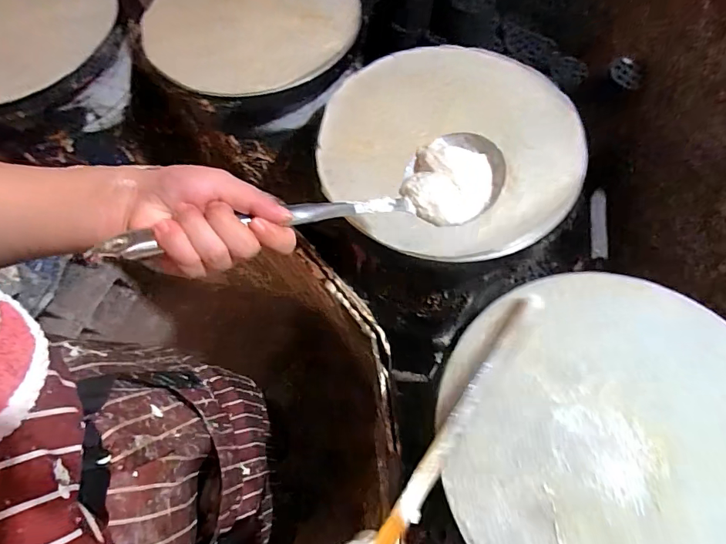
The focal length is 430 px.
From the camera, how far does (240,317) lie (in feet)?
4.97

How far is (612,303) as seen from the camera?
0.50 metres

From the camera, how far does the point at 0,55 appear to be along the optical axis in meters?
1.01

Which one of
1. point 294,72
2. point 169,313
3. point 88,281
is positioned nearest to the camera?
point 294,72

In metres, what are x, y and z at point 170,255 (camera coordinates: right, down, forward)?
(-0.123, -0.011, 0.273)

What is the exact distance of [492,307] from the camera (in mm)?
516

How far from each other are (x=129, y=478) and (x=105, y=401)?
0.229ft

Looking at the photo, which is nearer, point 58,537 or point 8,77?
point 58,537

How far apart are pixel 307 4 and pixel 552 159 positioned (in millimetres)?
525

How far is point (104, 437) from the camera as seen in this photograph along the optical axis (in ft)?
1.16

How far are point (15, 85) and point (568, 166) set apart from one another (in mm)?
1261

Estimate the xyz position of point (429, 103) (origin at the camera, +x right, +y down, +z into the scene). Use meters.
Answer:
(0.102, -0.257, 0.655)

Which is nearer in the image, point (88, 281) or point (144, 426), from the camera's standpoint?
point (144, 426)

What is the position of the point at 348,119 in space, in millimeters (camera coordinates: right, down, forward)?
(-22, -238, 666)

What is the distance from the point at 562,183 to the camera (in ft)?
1.96

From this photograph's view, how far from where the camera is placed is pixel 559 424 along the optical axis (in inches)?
17.67

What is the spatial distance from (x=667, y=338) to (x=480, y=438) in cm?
24.3

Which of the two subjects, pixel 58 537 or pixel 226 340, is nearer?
pixel 58 537

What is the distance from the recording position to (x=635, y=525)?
41.0cm

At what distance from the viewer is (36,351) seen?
0.23m

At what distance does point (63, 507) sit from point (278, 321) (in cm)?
126.8

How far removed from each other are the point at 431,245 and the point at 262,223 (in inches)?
12.40

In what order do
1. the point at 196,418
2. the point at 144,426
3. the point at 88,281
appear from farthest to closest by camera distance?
1. the point at 88,281
2. the point at 196,418
3. the point at 144,426
